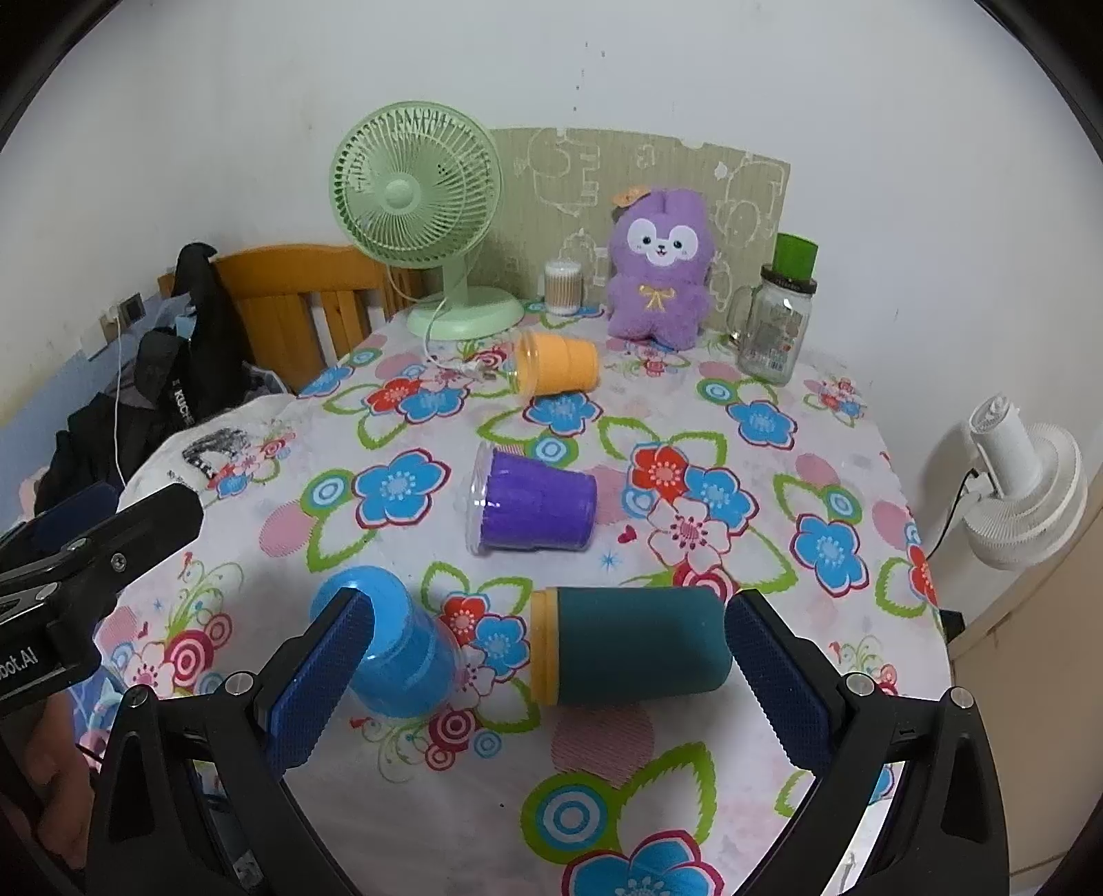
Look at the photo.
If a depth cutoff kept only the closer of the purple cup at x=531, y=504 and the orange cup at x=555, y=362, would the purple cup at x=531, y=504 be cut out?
no
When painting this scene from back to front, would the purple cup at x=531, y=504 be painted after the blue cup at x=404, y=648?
no
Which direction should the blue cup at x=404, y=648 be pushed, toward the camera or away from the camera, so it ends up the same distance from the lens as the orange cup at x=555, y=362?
away from the camera
